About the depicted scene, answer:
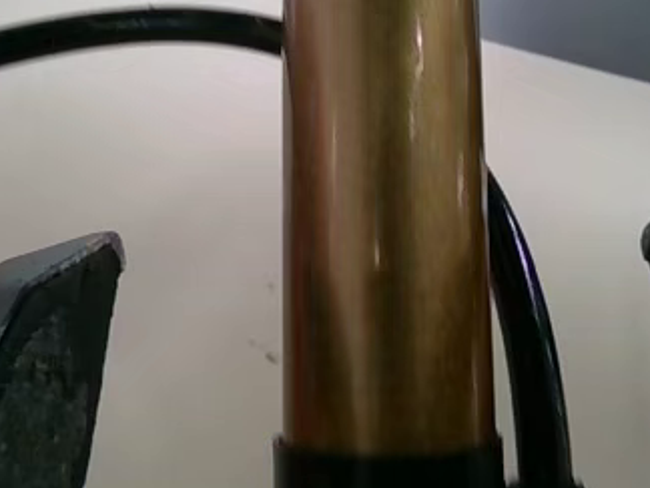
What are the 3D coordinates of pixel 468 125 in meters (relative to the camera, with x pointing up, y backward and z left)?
(0.013, -0.087, -0.016)

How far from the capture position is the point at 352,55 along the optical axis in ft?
0.278

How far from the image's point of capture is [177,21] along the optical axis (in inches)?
5.14

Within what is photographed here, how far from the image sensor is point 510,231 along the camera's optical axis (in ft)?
0.295

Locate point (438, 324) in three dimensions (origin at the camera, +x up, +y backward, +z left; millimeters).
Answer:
(-8, -83, -12)

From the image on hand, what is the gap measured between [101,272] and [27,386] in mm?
22

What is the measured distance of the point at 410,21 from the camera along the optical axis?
8.4 cm

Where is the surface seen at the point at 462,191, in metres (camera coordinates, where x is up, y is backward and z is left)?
(0.006, -0.086, -0.015)

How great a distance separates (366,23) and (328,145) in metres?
0.014

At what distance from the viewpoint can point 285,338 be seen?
0.298 ft

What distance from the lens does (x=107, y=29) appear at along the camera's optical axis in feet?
0.426

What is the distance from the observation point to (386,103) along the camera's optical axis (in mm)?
84

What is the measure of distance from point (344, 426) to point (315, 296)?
0.014 metres

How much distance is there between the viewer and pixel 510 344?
0.086 meters

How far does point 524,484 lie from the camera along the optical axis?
0.083 meters

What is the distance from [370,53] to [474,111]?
1.4cm
